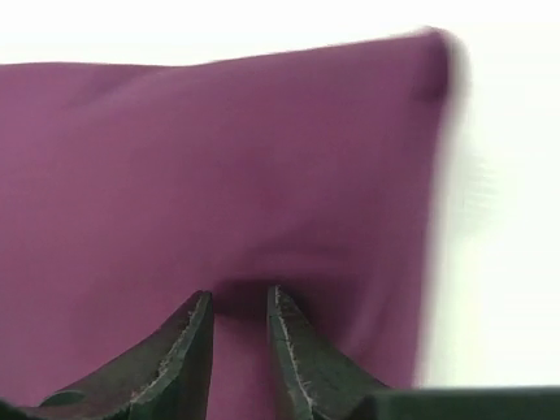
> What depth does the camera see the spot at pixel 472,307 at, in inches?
7.8 in
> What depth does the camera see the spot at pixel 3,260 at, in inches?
7.9 in
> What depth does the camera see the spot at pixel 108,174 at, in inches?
7.1 in
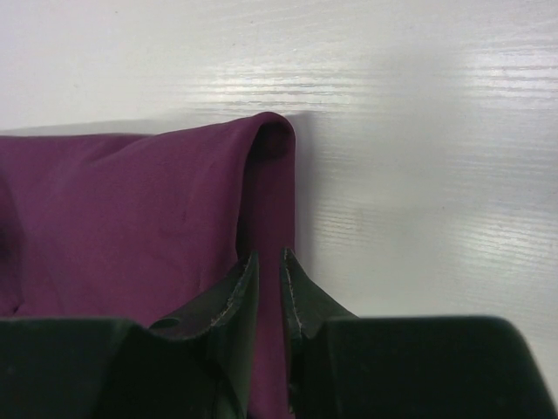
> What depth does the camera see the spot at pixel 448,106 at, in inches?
6.7 in
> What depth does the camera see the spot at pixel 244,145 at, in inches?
6.7 in
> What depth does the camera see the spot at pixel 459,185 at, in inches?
7.0 in
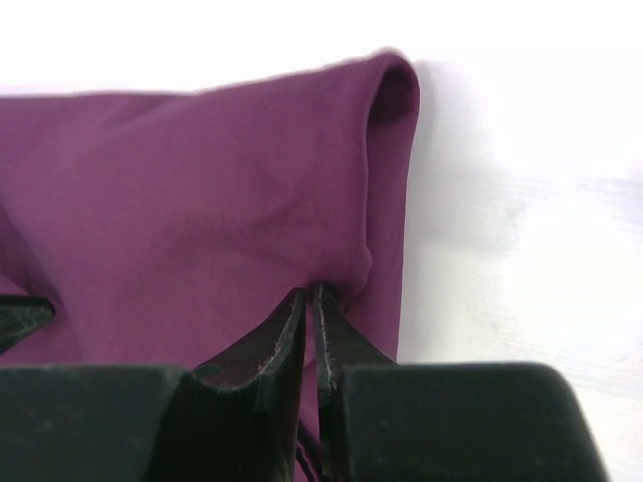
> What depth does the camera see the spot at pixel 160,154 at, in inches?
7.1 in
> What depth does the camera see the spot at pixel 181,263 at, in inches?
7.5 in
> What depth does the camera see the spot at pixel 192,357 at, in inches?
8.0 in
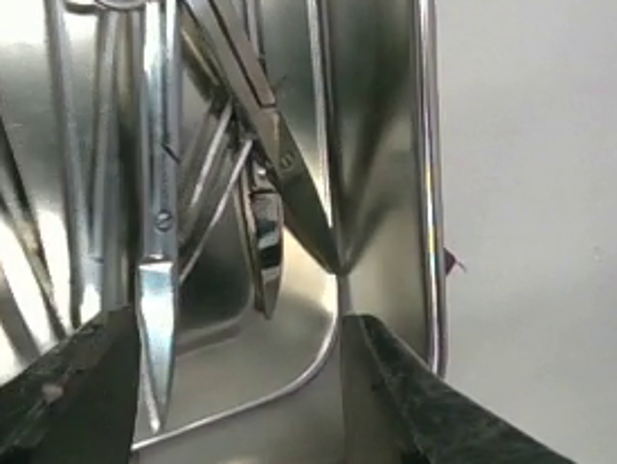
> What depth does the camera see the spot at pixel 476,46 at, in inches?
11.9 in
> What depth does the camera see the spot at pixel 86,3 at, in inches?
8.8 in
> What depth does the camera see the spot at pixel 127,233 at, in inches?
9.4 in
